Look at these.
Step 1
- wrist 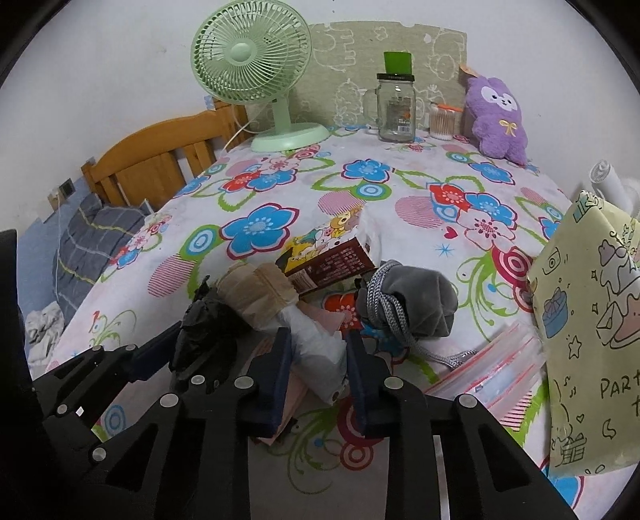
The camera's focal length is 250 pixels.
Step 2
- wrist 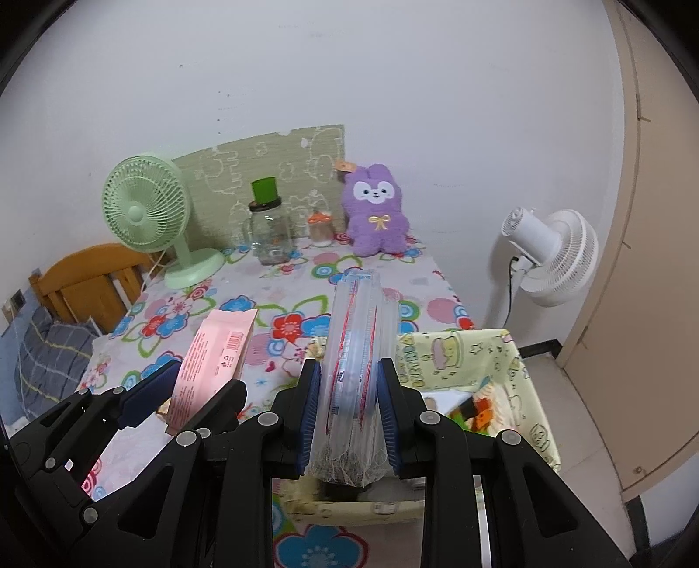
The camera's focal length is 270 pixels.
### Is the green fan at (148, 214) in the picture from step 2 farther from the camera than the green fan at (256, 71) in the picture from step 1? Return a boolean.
true

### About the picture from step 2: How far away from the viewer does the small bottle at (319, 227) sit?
0.602m

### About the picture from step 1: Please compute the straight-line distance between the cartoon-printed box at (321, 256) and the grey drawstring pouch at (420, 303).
0.060m

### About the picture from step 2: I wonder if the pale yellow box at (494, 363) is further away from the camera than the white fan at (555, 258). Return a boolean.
false

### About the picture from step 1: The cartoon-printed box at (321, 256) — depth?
0.139m

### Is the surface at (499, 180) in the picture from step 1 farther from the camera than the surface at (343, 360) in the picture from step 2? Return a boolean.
true

